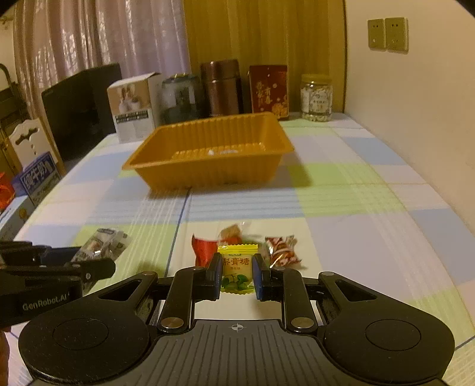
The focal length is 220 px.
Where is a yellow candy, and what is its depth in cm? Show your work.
Position in the image: (237, 267)
Edge pixels: (237, 244), (237, 294)
Size in pixels = 294 - 244 = 50 px
Actual size ≈ 2.9 cm
Depth = focal length × actual size / size in pixels = 220 × 2.9 / 50 = 12.8 cm
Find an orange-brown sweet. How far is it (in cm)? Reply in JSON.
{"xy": [233, 230], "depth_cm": 25.1}
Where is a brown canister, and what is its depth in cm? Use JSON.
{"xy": [221, 87], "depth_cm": 54.6}
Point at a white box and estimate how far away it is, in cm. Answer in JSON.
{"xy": [134, 110], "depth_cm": 53.8}
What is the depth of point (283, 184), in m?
0.358
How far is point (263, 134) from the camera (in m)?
0.475
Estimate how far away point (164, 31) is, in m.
1.085
